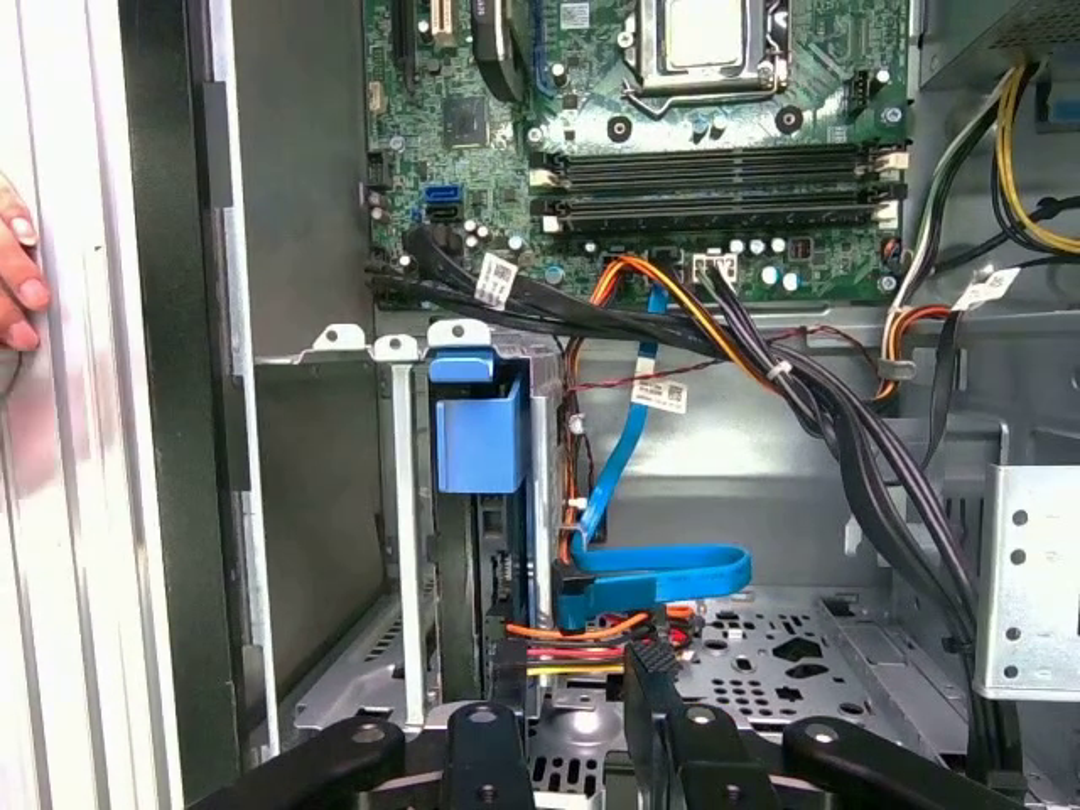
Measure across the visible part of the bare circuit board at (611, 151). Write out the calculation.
Physical size ≈ 23.8 cm
Opposite edges: (368, 151), (901, 151)
Size in the image = 901 − 368 = 533 px
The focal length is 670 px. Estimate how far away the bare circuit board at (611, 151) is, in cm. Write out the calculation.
Depth = focal length × physical size ÷ size in the image = 670 × 23.8 ÷ 533 = 29.9 cm
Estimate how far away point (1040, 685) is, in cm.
16.8
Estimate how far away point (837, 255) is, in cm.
30.1
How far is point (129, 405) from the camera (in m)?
0.374
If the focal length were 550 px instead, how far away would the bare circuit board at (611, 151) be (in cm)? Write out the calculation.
Depth = focal length × physical size ÷ size in the image = 550 × 23.8 ÷ 533 = 24.6 cm
